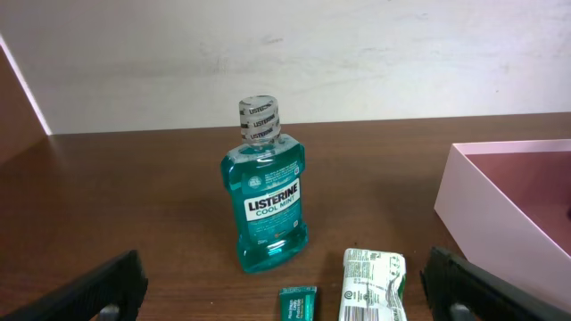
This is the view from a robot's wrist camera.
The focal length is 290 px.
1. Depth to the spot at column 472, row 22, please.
It's 52.1 centimeters away.
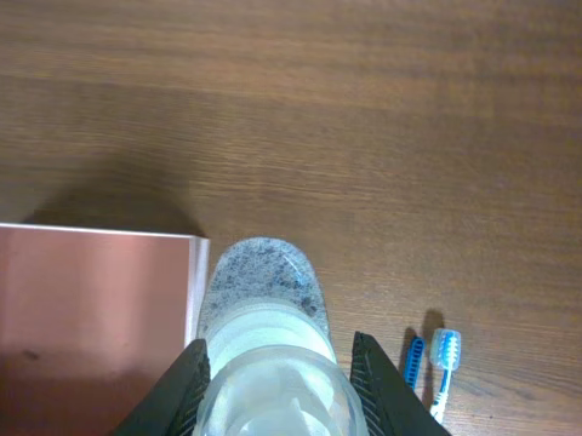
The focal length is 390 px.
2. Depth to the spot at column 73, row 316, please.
It's 35.9 centimeters away.
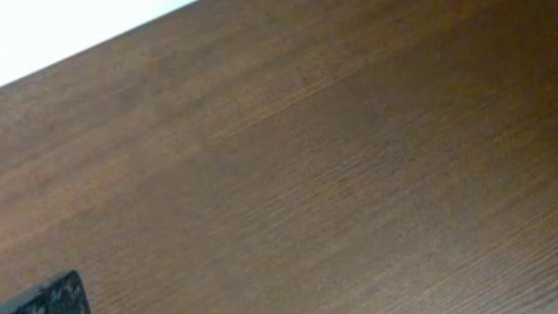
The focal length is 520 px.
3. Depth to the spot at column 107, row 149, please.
It's 49.6 centimeters away.
